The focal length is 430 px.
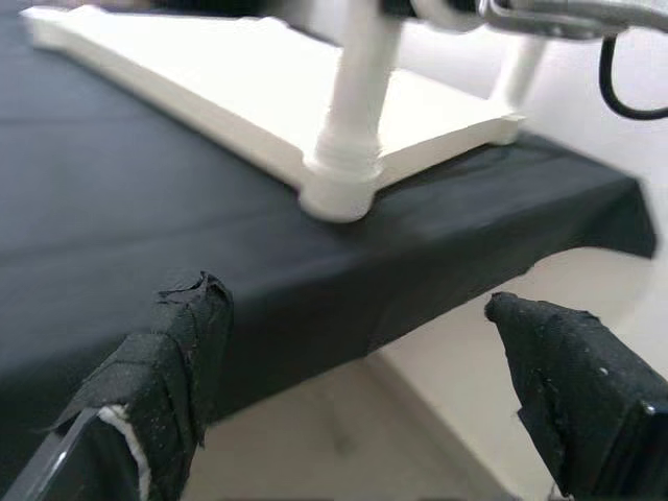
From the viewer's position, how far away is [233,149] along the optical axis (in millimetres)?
328

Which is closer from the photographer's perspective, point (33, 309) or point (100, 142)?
point (33, 309)

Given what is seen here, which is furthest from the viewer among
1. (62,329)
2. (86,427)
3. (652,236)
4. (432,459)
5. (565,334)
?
(432,459)

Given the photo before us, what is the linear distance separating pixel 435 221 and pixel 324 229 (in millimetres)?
87

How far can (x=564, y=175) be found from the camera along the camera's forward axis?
0.44 metres

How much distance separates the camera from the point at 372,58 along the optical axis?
239 mm

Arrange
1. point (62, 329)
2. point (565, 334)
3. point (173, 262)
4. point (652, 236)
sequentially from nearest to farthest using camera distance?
1. point (565, 334)
2. point (62, 329)
3. point (173, 262)
4. point (652, 236)

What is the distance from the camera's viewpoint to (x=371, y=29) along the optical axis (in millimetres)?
230

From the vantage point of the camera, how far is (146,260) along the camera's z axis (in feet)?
0.69

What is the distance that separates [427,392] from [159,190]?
0.83 m

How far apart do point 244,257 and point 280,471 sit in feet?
2.37

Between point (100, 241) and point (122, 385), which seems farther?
point (100, 241)

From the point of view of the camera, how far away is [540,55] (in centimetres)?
49.4

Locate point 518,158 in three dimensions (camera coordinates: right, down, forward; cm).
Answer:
(19.5, -10.2, 46.4)

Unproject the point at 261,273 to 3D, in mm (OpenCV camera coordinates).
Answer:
(-41, 12, 215)

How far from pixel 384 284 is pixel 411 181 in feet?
0.42

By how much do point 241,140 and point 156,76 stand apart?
137 millimetres

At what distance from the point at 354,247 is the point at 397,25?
0.417ft

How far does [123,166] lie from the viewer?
28.8 centimetres

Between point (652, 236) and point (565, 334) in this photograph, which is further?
point (652, 236)

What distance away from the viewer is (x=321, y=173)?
0.27 m

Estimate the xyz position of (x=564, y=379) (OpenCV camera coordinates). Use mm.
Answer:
(41, 23, 77)

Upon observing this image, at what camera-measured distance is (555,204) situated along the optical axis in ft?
1.27
